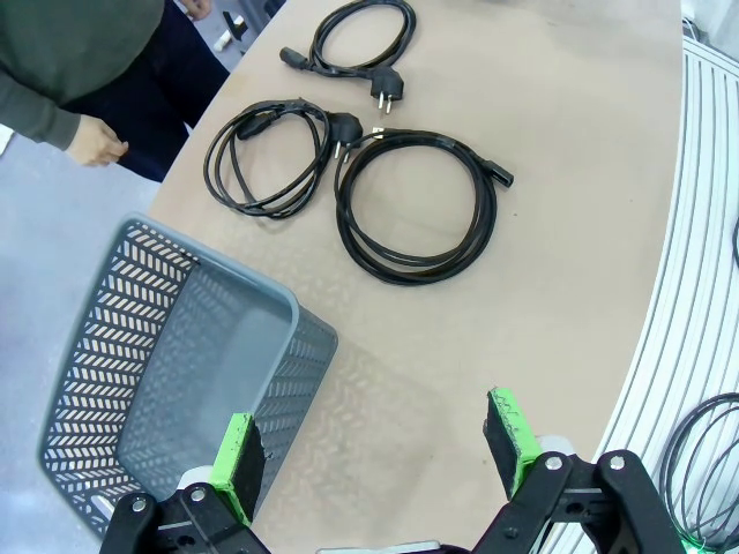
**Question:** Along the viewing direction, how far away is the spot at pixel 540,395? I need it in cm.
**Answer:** That's 35.2cm.

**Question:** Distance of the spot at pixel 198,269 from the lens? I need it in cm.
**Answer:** Roughly 45.7cm.

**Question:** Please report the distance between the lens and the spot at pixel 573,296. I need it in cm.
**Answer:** 36.5cm, roughly.

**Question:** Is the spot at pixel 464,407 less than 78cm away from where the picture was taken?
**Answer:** Yes

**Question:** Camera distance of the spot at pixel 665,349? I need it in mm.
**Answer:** Roughly 343mm from the viewpoint.

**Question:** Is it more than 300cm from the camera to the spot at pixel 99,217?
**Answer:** No

